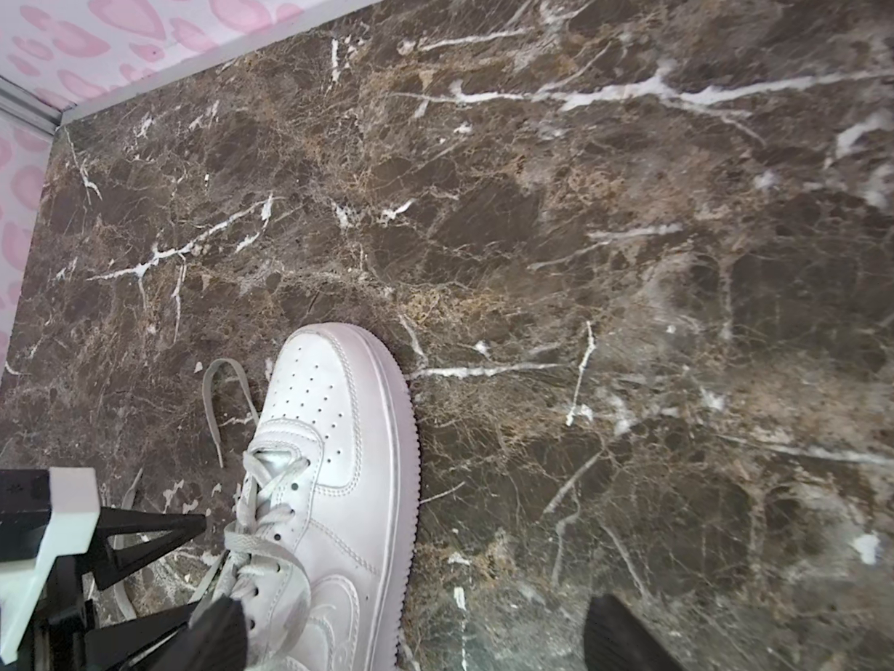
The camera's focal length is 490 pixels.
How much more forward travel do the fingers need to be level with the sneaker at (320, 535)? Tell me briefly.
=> That'd be 0.132 m.
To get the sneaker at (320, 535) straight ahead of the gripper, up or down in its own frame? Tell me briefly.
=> Go down.
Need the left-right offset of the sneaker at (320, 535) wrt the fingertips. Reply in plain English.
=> 0.047 m to the left to line up with the sneaker at (320, 535).
